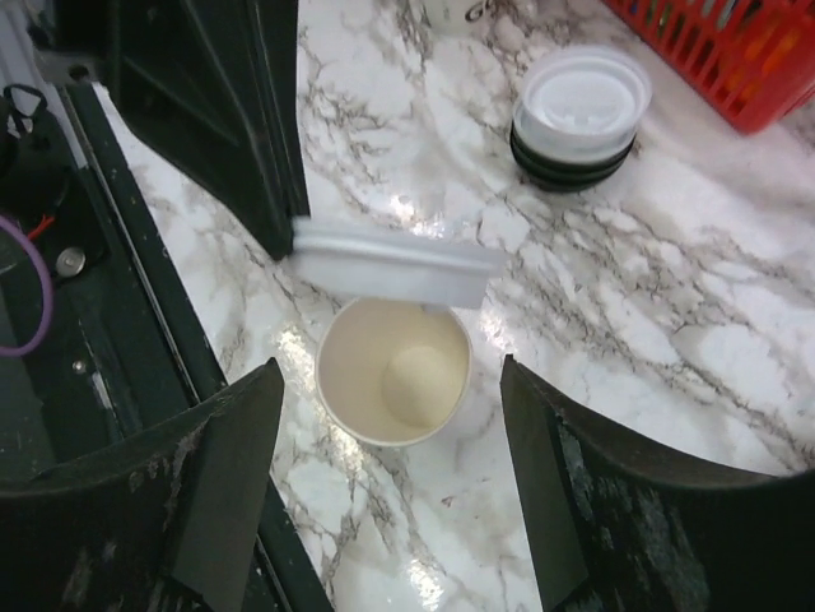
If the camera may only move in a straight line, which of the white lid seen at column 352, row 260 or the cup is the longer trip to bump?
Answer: the cup
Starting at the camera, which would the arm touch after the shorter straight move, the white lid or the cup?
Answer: the white lid
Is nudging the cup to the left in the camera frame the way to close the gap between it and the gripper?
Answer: yes
